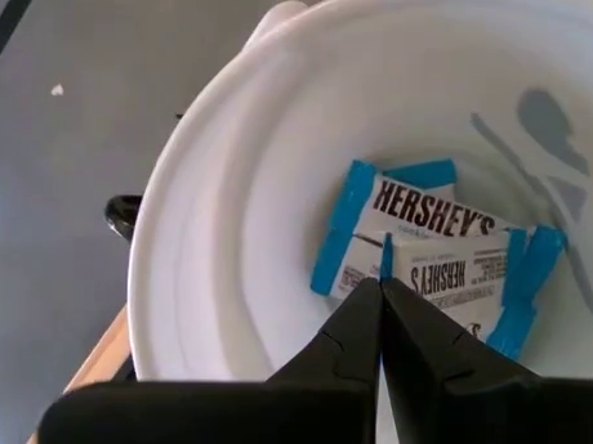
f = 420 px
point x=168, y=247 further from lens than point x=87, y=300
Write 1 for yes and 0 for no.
0
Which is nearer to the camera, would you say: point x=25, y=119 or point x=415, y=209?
Point x=415, y=209 is closer to the camera.
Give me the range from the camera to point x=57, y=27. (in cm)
138 centimetres.
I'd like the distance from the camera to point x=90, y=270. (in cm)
Maybe 136 centimetres.
